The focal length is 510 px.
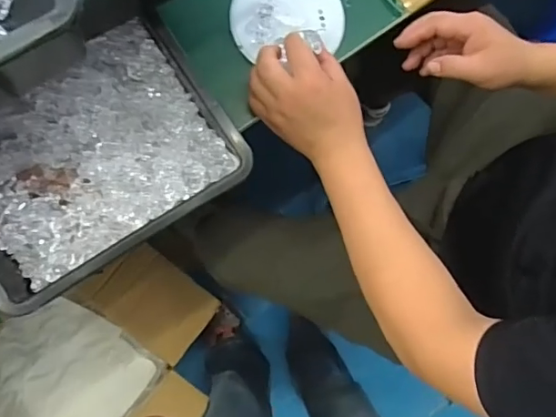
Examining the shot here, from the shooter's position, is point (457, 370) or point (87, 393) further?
point (87, 393)

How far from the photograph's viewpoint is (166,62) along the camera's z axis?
1.762 feet

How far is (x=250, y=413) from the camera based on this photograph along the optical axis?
0.768 m

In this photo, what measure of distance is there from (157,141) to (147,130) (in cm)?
1.9

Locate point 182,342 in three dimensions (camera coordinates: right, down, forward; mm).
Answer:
(-201, 282, 1071)

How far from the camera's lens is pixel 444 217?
0.690 metres

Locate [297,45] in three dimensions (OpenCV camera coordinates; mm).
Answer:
(21, -174, 541)

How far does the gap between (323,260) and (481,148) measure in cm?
29.7

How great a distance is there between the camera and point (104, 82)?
549 mm

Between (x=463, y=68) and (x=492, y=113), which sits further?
(x=492, y=113)

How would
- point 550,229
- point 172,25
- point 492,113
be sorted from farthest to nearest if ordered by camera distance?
point 492,113 > point 172,25 > point 550,229

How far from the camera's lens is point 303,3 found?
60.7 centimetres

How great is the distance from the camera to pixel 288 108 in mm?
548

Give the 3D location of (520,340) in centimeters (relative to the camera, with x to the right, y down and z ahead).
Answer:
(20.8, 11.4, 43.1)

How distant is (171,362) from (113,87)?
2.253 ft

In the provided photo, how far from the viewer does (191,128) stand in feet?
1.751

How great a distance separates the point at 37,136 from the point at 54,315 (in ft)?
1.886

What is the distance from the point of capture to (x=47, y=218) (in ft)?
1.725

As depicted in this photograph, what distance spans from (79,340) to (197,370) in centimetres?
32.7

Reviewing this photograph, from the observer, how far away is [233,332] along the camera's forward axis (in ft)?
4.130

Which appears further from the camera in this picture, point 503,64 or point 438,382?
point 503,64

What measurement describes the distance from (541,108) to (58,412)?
3.402ft

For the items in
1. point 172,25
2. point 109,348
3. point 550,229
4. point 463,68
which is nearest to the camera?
point 550,229
